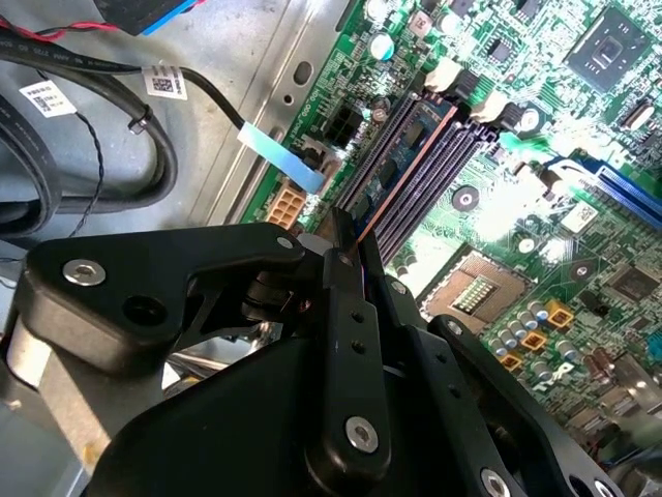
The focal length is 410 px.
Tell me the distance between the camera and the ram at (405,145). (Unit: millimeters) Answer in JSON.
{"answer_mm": 158}

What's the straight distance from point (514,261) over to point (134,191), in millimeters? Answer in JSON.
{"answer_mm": 183}

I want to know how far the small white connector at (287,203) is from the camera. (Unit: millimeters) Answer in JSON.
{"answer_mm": 167}

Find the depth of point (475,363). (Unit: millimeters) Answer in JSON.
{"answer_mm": 102}

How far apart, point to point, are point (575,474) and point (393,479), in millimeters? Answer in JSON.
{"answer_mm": 38}

